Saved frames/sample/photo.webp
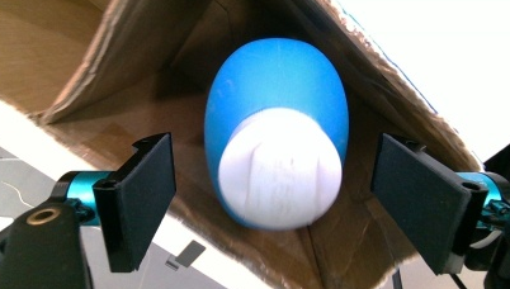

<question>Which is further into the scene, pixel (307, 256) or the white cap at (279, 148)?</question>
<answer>pixel (307, 256)</answer>
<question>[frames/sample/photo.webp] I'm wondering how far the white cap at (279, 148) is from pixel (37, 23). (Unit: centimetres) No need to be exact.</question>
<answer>16</answer>
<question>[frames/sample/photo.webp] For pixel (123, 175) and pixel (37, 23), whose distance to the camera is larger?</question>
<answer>pixel (37, 23)</answer>
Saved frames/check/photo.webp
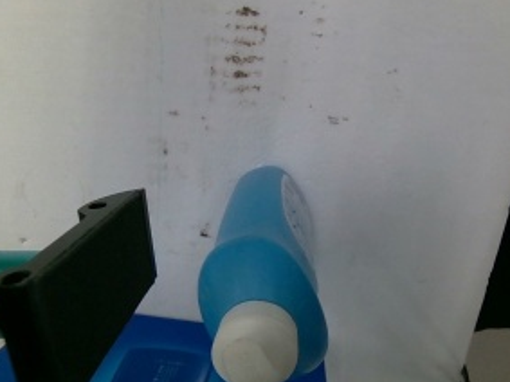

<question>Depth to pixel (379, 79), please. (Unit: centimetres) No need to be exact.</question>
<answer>29</answer>
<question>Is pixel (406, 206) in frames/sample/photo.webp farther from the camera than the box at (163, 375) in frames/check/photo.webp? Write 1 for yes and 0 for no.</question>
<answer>0</answer>
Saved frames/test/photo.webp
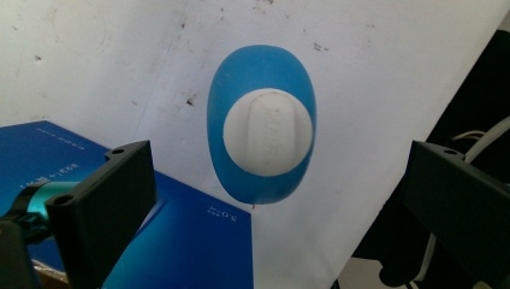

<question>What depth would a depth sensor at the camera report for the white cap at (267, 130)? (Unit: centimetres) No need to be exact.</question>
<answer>9</answer>
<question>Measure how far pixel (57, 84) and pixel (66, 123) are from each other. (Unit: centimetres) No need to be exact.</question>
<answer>4</answer>
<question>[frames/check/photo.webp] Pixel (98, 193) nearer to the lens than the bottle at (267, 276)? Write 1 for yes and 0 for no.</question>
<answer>0</answer>
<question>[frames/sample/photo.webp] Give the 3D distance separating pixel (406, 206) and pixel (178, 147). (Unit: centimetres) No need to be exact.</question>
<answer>11</answer>
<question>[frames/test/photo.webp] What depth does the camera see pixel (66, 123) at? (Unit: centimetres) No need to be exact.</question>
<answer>27</answer>
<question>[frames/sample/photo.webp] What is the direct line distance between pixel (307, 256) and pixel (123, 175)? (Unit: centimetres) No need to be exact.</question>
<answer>13</answer>
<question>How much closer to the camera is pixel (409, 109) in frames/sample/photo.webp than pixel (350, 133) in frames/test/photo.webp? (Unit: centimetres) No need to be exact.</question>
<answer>20</answer>
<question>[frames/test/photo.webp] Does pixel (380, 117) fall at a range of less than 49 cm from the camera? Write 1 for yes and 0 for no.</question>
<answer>1</answer>
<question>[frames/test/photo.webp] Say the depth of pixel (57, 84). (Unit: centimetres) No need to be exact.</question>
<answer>27</answer>
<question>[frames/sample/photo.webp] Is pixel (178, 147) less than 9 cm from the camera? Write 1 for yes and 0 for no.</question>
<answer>0</answer>
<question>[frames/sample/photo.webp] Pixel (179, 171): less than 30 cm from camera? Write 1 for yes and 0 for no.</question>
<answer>1</answer>
